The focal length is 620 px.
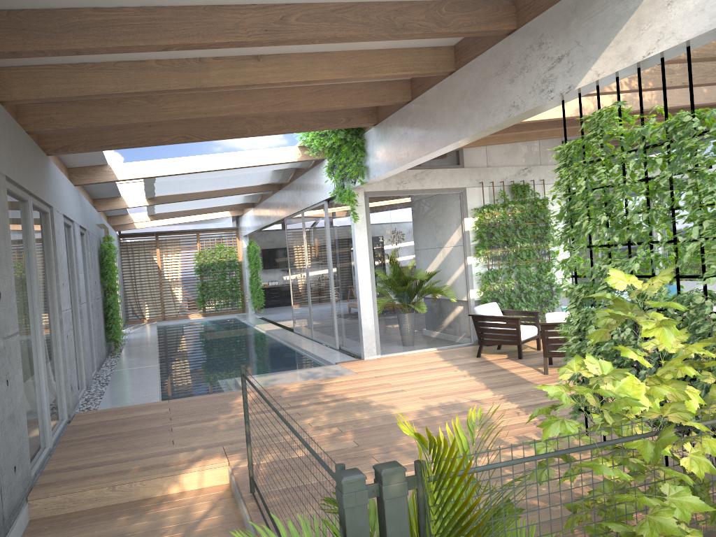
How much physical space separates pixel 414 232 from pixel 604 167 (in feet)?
19.0

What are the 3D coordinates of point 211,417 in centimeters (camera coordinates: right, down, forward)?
(-160, 162, 676)

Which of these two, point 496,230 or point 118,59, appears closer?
point 118,59

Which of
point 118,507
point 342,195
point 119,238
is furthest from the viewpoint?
point 119,238

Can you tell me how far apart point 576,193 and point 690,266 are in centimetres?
884

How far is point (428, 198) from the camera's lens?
10.2m

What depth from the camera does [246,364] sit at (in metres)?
10.8

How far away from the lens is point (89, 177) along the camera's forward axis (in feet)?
32.0

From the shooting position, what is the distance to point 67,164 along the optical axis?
939 cm

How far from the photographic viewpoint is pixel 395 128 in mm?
7843

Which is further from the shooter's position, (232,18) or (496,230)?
(496,230)

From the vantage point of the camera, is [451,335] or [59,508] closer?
[59,508]

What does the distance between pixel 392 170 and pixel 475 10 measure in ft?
10.4

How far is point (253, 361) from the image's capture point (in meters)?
11.2

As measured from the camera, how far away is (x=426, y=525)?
2039 mm

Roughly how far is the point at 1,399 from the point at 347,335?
7.09 meters

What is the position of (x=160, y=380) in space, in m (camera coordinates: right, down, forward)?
(-3.16, 1.79, 9.93)

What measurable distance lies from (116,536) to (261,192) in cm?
1244

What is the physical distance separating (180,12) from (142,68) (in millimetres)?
1161

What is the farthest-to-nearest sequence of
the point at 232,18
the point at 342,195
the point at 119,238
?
1. the point at 119,238
2. the point at 342,195
3. the point at 232,18

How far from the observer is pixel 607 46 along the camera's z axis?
4.20m

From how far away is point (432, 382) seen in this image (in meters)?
7.69

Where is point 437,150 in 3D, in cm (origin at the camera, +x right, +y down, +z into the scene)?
(87, -129, 678)
